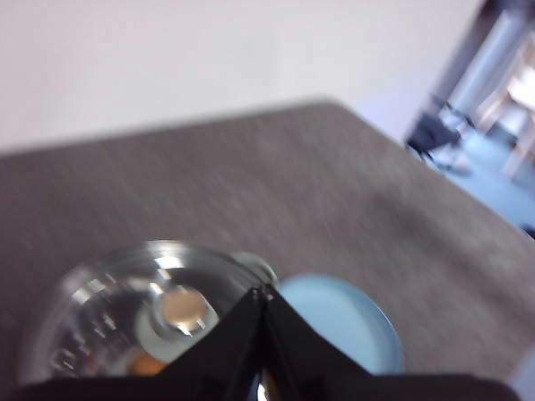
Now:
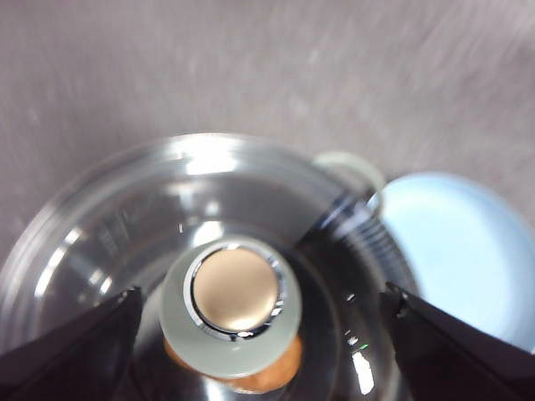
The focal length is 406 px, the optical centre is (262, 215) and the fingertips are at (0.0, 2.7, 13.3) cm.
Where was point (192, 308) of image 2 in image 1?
[159, 317]
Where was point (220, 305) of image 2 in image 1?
[173, 315]
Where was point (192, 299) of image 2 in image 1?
[160, 313]
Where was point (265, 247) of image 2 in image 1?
[200, 292]
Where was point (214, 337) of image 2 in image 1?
[169, 334]
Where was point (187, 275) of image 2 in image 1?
[157, 303]
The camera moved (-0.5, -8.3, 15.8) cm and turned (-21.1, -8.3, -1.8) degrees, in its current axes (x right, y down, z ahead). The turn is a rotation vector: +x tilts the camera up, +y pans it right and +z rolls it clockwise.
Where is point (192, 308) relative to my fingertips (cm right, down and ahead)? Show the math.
Same point in image 1: (159, 317)
Lens distortion: small
Corrected for the turn = (159, 317) rotated by (21.1, 8.3, 1.8) degrees = (221, 162)
Parallax in y = 162 − 308 = -146 px
Pixels from centre = 162 − 215 = -53 px
Depth = (focal length × move down − pixels from centre × move ahead) / parallax = (406 × (-8.3) − (-53) × 15.8) / (-146) = (-3369.8 − (-837.4)) / (-146) = -2532.4 / (-146) = 17.3 cm
Right of the camera = (x − centre x) × depth / focal length = (192 − 262) × 17.3 / 406 = -3.0 cm
Down from the camera = (y − centre y) × depth / focal length = (308 − 215) × 17.3 / 406 = 4.0 cm
Offset = (right, down, depth) − fingertips = (-3.0, 4.0, 17.3) − (0.0, 2.7, 13.3) = (-3.0, 1.3, 4.0) cm
Between the fingers? no
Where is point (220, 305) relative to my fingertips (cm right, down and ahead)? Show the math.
Same point in image 1: (173, 315)
Lens distortion: small
Corrected for the turn = (173, 315) rotated by (21.1, 8.3, 1.8) degrees = (234, 161)
Parallax in y = 161 − 305 = -144 px
Pixels from centre = 161 − 215 = -54 px
Depth = (focal length × move down − pixels from centre × move ahead) / parallax = (406 × (-8.3) − (-54) × 15.8) / (-144) = (-3369.8 − (-853.2)) / (-144) = -2516.6 / (-144) = 17.5 cm
Right of the camera = (x − centre x) × depth / focal length = (220 − 262) × 17.5 / 406 = -1.8 cm
Down from the camera = (y − centre y) × depth / focal length = (305 − 215) × 17.5 / 406 = 3.9 cm
Offset = (right, down, depth) − fingertips = (-1.8, 3.9, 17.5) − (0.0, 2.7, 13.3) = (-1.8, 1.2, 4.2) cm
Between the fingers? no
